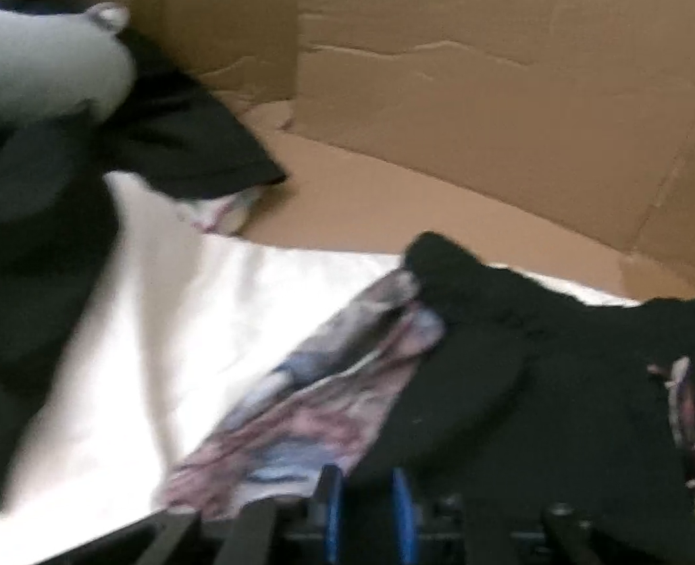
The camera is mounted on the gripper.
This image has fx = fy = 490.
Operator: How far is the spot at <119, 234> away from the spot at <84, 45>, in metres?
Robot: 0.126
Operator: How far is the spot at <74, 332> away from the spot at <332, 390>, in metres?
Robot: 0.105
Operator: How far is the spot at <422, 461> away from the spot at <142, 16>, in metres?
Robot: 0.385
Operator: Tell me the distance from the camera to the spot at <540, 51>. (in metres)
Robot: 0.275
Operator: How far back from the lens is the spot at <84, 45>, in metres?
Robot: 0.220
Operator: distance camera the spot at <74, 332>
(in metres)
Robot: 0.171
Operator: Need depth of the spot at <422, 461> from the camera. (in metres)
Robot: 0.173
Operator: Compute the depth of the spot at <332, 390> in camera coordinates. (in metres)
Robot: 0.184
